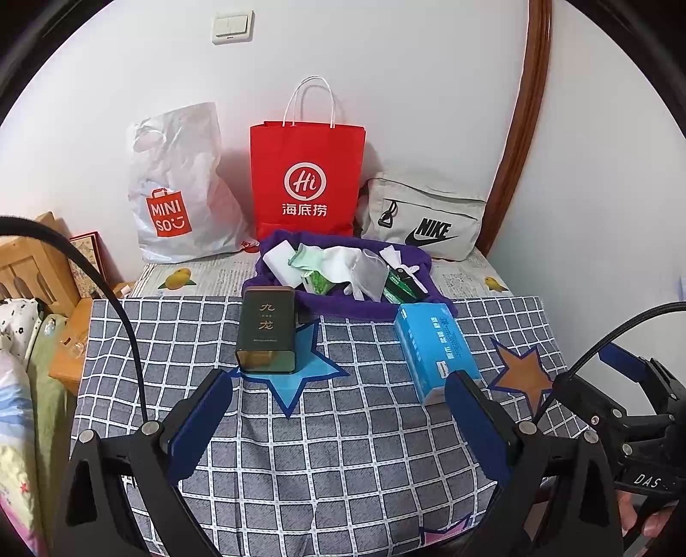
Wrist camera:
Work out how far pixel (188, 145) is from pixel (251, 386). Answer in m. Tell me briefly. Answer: Around 0.412 m, point to point.
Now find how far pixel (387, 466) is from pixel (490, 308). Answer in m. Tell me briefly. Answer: Estimated: 0.394 m.
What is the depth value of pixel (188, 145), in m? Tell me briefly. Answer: About 0.345 m.
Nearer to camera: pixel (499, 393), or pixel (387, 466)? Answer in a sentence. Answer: The closer one is pixel (387, 466).
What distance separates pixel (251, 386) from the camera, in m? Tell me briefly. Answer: 0.341 m from the camera.
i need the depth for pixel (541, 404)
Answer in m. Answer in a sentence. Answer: The depth is 0.339 m.
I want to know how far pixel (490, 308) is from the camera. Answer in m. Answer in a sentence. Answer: The camera is 0.500 m from pixel (490, 308).
